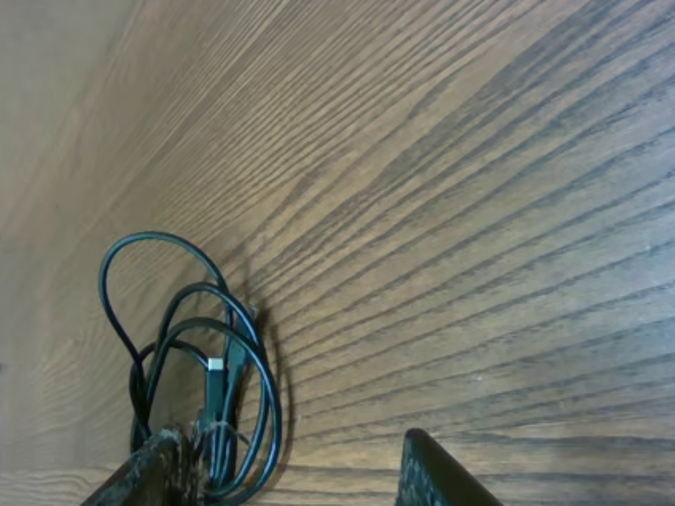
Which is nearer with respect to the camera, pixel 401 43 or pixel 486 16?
pixel 486 16

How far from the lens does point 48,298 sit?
0.561 m

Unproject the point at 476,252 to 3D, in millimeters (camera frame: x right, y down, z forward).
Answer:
(45, 0, 171)

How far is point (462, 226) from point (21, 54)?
491 millimetres

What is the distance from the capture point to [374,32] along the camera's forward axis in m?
0.216

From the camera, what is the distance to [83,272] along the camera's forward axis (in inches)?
18.68

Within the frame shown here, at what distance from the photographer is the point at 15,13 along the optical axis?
1.414 feet

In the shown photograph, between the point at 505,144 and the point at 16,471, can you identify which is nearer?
the point at 505,144

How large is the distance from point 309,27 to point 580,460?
0.212 metres

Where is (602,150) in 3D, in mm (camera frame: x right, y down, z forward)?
(72, -28, 146)

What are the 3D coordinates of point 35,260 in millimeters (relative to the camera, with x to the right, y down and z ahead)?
(-379, 9, 623)

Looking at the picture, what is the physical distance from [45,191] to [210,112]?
0.415 meters

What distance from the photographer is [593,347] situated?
143mm

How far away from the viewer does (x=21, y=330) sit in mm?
651

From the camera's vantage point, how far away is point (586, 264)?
0.146 meters

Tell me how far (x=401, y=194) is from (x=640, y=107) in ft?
0.265

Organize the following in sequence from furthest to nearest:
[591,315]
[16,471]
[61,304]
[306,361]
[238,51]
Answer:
[16,471] → [61,304] → [238,51] → [306,361] → [591,315]

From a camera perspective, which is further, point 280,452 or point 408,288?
point 280,452

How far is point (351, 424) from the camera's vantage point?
20.4cm

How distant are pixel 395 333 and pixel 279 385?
0.076m

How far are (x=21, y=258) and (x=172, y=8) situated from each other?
0.484m

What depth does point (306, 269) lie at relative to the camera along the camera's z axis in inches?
9.19

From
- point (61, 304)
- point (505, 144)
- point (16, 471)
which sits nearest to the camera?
point (505, 144)
